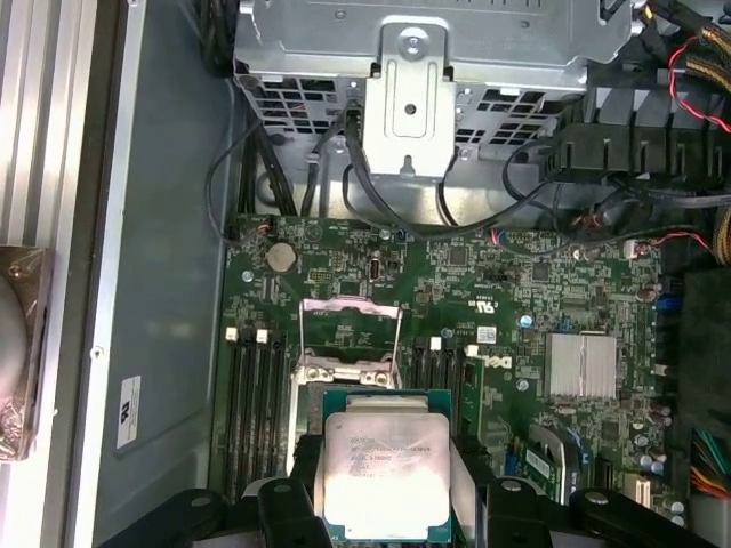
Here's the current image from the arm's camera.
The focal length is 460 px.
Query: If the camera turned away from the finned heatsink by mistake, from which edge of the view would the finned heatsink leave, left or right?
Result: right
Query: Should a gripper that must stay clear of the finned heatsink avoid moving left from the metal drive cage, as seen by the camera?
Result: no
